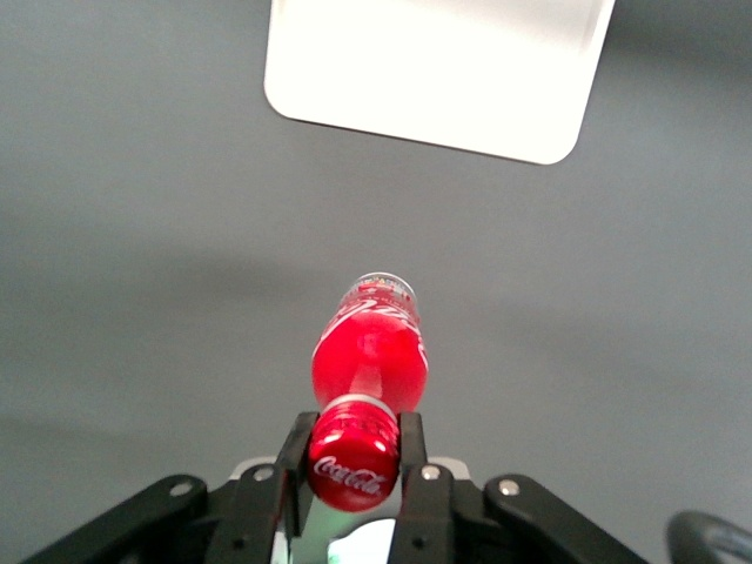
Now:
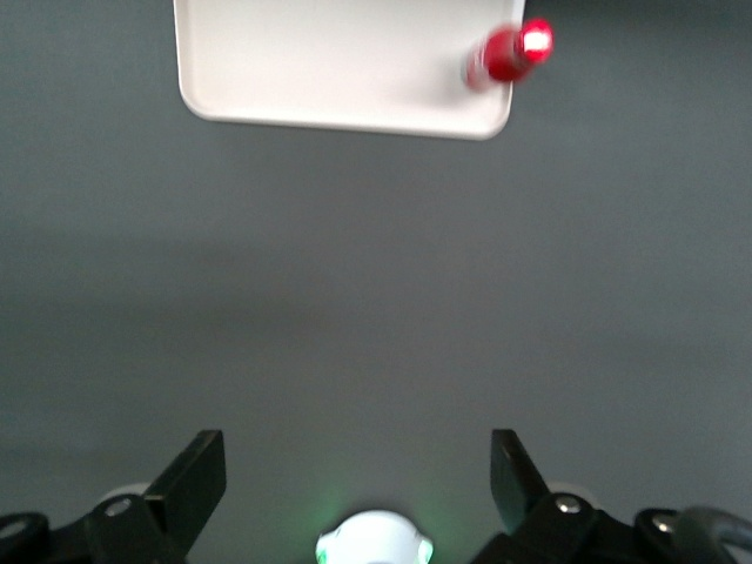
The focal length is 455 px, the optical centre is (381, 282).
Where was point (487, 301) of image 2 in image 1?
[534, 311]
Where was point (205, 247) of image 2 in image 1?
[272, 236]
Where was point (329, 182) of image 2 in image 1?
[401, 184]
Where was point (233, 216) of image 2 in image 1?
[304, 209]
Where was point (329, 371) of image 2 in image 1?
hidden
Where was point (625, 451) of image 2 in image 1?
[646, 467]
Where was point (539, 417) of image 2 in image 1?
[570, 428]
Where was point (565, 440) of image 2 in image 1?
[592, 451]
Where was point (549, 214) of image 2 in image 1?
[602, 233]
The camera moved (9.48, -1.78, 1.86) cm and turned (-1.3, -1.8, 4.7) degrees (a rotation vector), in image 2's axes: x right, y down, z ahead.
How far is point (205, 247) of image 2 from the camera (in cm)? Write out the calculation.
In image 1: (272, 236)
Lens distortion: small
With the camera's turn undone = (272, 236) rotated by (1.3, 1.8, -4.7) degrees = (283, 234)
Parallax in x = 283 - 205 = 78 px
Pixels from centre = 283 - 381 = -98 px
Depth = (focal length * move right - pixels from centre * move ahead) / parallax = (455 * 9.48 - (-98) * 1.86) / 78 = (4313.4 - (-182.28)) / 78 = 4495.68 / 78 = 57.6 cm
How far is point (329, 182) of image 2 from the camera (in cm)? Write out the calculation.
In image 1: (401, 184)
Lens distortion: small
With the camera's turn undone = (401, 184) rotated by (1.3, 1.8, -4.7) degrees = (407, 171)
Parallax in x = 407 - 329 = 78 px
Pixels from centre = 407 - 381 = 26 px
Depth = (focal length * move right - pixels from centre * move ahead) / parallax = (455 * 9.48 - 26 * 1.86) / 78 = (4313.4 - 48.36) / 78 = 4265.04 / 78 = 54.7 cm
